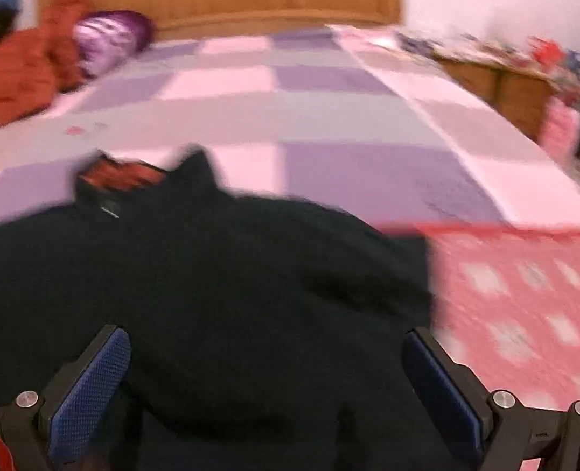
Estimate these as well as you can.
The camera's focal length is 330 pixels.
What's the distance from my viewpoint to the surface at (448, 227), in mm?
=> 374 mm
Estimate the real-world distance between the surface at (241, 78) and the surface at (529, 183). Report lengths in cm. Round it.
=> 79 cm
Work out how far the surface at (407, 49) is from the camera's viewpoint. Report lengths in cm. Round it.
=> 129 cm
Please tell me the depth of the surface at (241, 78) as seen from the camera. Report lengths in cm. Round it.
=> 88 cm
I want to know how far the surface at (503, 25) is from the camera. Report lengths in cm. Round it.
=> 136 cm
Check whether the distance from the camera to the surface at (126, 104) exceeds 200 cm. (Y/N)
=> N
